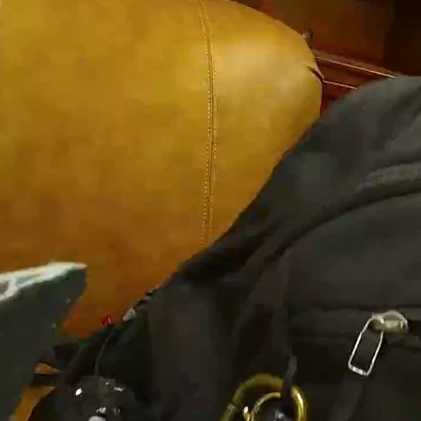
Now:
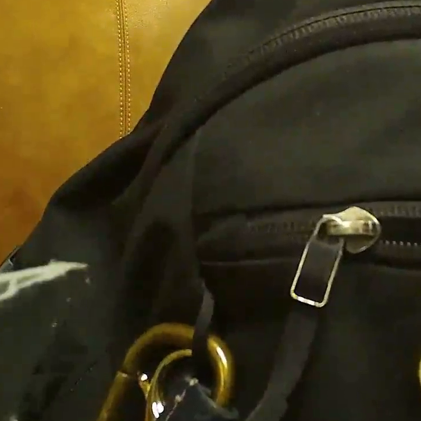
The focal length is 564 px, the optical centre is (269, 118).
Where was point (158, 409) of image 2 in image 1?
out of view
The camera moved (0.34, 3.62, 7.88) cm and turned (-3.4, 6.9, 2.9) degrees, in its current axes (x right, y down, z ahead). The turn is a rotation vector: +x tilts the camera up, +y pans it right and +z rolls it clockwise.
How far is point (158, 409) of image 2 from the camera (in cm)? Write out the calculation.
Match in image 1: out of view, so can't triangulate
Depth by eye: about 14.8 cm
